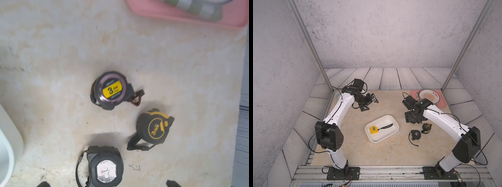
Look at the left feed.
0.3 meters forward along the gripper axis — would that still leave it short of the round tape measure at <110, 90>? No
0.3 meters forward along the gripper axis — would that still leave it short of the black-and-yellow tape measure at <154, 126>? No
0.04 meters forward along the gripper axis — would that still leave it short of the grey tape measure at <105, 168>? Yes
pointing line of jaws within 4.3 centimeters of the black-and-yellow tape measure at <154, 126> No
